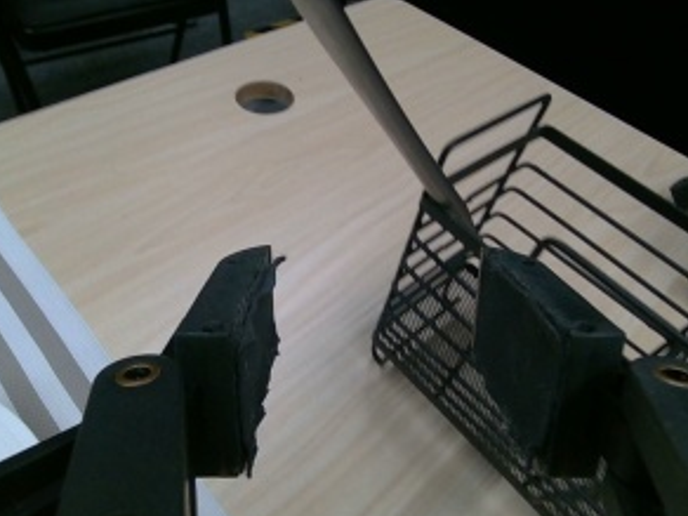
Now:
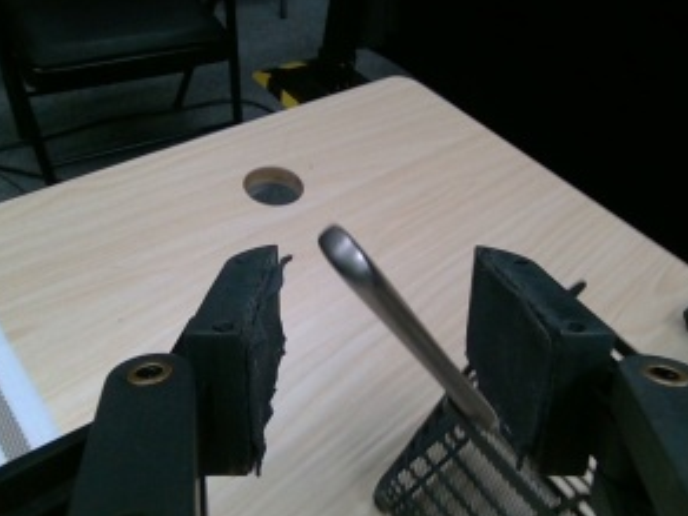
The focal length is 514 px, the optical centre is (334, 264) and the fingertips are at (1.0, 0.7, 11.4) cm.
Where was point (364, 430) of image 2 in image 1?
[361, 298]
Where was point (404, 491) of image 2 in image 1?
[407, 332]
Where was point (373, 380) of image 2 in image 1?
[369, 256]
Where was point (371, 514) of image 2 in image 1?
[369, 367]
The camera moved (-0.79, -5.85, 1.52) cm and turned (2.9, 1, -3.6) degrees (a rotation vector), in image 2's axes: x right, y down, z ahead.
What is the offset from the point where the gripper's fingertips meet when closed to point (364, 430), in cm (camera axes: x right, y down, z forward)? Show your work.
In image 1: (361, 298)
Lens distortion: small
Without the rotation = (361, 298) rotated by (-2.9, -1, 3.6) degrees = (349, 326)
Parallax in y = 326 − 430 = -104 px
Pixels from centre = 326 − 264 = 62 px
Depth = (focal length × move down − pixels from centre × move ahead) / parallax = (514 × (-5.85) − 62 × 1.52) / (-104) = (-3006.9 − 94.24) / (-104) = -3101.14 / (-104) = 29.8 cm
Right of the camera = (x − centre x) × depth / focal length = (364 − 334) × 29.8 / 514 = 1.7 cm
Down from the camera = (y − centre y) × depth / focal length = (430 − 264) × 29.8 / 514 = 9.6 cm
From the fingertips = (right, down, depth) − fingertips = (1.7, 9.6, 29.8) − (1.0, 0.7, 11.4) = (0.7, 8.9, 18.4) cm
Is that point where the fingertips would close? no
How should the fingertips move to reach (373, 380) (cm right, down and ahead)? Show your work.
In image 1: (369, 256)
Lens distortion: small
Without the rotation = (369, 256) rotated by (-2.9, -1, 3.6) degrees = (360, 284)
Parallax in y = 284 − 380 = -96 px
Pixels from centre = 284 − 264 = 20 px
Depth = (focal length × move down − pixels from centre × move ahead) / parallax = (514 × (-5.85) − 20 × 1.52) / (-96) = (-3006.9 − 30.4) / (-96) = -3037.3 / (-96) = 31.6 cm
Right of the camera = (x − centre x) × depth / focal length = (373 − 334) × 31.6 / 514 = 2.4 cm
Down from the camera = (y − centre y) × depth / focal length = (380 − 264) × 31.6 / 514 = 7.1 cm
From the fingertips = (right, down, depth) − fingertips = (2.4, 7.1, 31.6) − (1.0, 0.7, 11.4) = (1.4, 6.4, 20.2) cm
Is that point where the fingertips would close? no
